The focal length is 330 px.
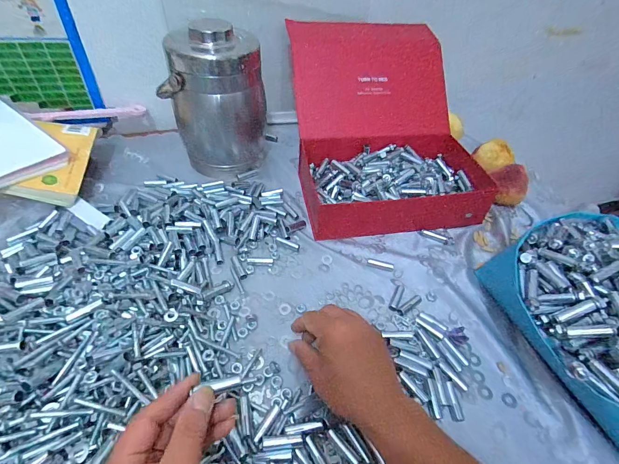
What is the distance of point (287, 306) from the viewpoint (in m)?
0.446

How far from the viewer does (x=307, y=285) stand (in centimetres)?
47.1

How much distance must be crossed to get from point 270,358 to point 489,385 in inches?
10.28

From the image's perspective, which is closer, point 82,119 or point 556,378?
point 556,378

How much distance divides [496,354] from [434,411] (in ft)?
0.388

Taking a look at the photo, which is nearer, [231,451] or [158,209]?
[231,451]

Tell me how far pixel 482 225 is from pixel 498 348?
0.229m

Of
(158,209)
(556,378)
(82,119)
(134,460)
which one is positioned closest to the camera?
(134,460)

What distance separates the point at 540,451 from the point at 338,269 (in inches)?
11.82

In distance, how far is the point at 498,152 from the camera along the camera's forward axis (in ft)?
2.050

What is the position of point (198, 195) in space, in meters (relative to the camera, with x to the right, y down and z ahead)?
(-0.186, -0.061, 0.555)

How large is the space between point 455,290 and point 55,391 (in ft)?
1.628

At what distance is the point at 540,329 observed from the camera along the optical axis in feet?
1.193

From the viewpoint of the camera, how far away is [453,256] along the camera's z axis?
1.696 ft

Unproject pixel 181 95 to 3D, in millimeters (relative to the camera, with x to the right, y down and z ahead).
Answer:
(-208, -222, 535)

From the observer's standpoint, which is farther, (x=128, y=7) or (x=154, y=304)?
(x=128, y=7)

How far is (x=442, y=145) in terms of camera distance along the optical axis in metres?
0.634

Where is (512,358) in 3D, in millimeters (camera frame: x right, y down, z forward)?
(250, 156, 404)

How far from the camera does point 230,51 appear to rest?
512 mm

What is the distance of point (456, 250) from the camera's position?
20.67 inches

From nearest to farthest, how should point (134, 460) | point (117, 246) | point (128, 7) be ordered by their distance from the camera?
1. point (134, 460)
2. point (117, 246)
3. point (128, 7)

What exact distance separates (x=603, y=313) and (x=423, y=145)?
397 mm

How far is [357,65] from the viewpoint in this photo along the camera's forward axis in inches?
24.37
